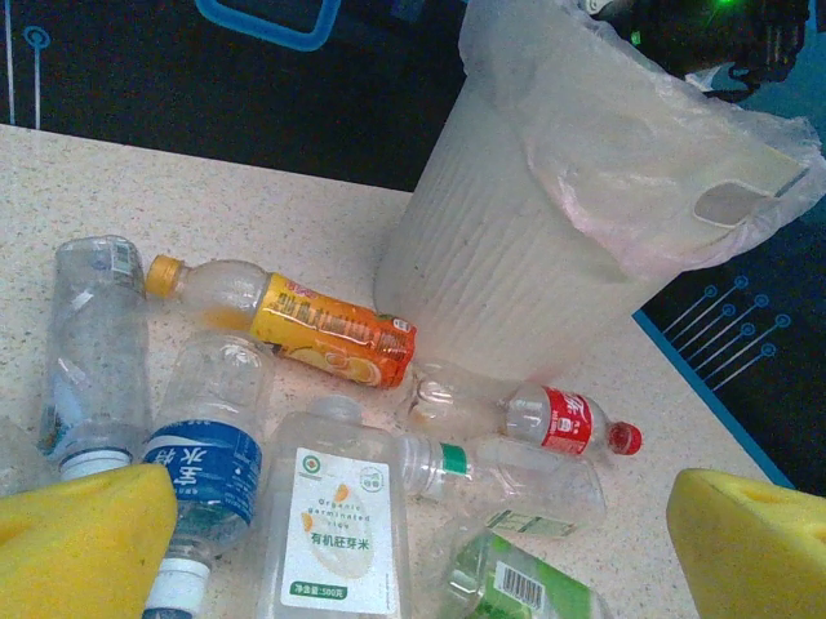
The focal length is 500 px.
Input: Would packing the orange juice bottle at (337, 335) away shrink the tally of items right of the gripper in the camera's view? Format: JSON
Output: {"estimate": "no"}
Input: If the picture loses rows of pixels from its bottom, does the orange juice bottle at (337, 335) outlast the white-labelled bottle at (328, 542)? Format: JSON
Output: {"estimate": "yes"}
